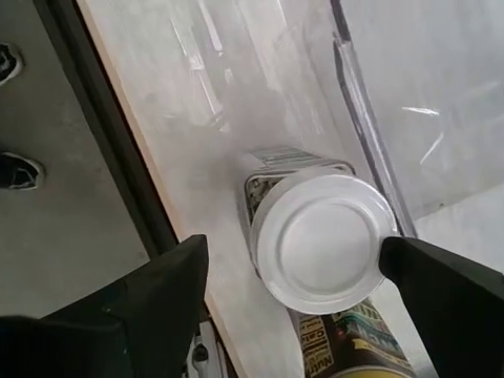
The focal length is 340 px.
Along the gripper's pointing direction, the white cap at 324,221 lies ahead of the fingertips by 0.013 m.
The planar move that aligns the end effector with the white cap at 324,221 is 0.009 m right and 0.003 m up.
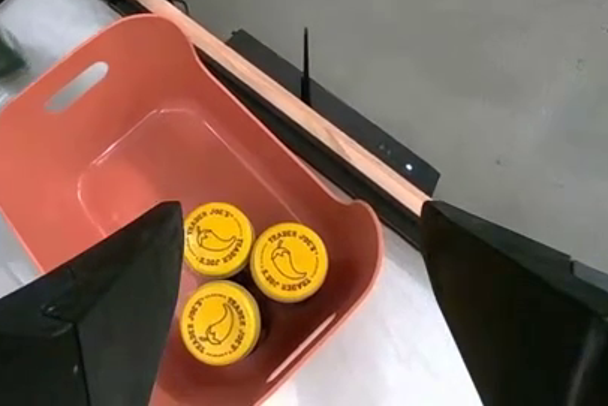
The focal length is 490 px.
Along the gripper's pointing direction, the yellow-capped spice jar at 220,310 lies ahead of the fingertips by 0.148 m.
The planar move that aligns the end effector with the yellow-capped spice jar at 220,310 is 0.035 m left and 0.151 m down.
